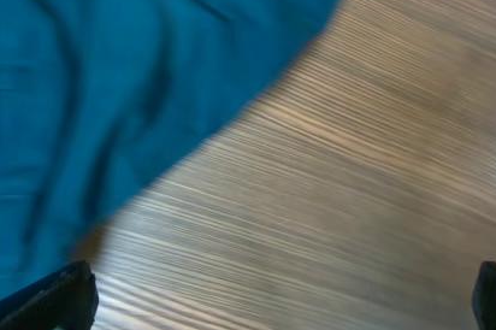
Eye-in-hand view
- sideways offset the blue cloth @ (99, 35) vs gripper
Measure in cm. Answer in a sentence.
- Measured left/right from the fingertips, the blue cloth sits 10.2 centimetres left.
- What advance is still needed to bring the fingertips level with the blue cloth, in cm? Answer in a sentence.
- The forward distance from the fingertips along the tool axis to the blue cloth is 14.4 centimetres.
- Q: Based on the wrist camera image, which vertical direction must the end effector shift to point directly at the blue cloth? Answer in a sentence.
- For the fingers to point right at the blue cloth, the wrist-cam view says move up.
